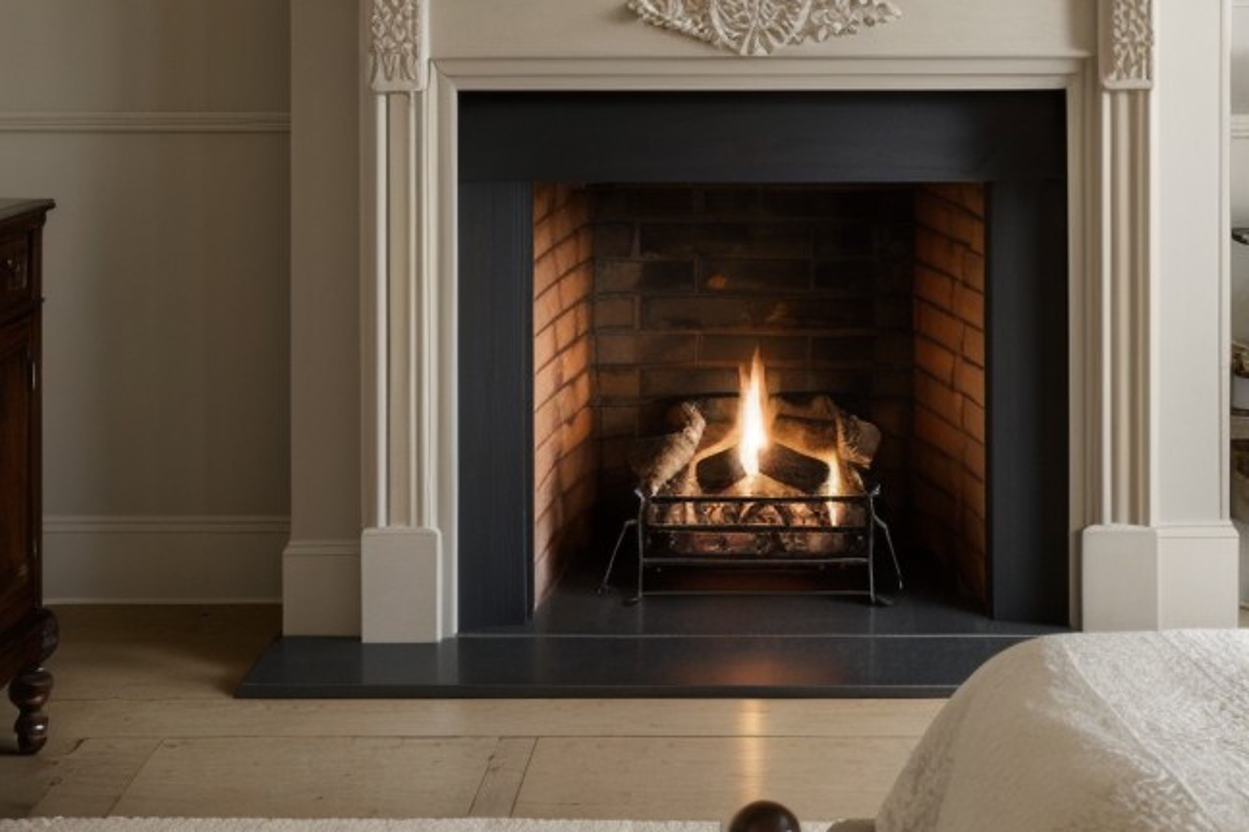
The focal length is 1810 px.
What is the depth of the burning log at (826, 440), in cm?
414.5
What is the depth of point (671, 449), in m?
4.08
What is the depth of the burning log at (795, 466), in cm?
406.2
